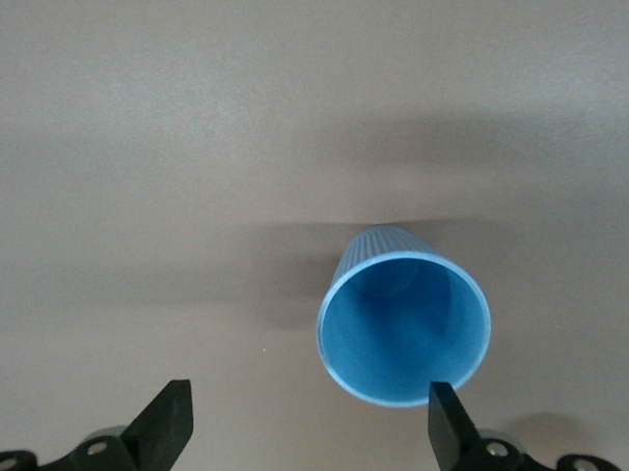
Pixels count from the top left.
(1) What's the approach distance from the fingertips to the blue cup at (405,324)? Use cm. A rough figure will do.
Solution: 10 centimeters
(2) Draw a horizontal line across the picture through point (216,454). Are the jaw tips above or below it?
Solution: above
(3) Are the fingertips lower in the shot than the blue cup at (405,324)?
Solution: yes
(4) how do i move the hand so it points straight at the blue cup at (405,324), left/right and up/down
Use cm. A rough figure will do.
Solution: right 6 centimeters; up 1 centimeter
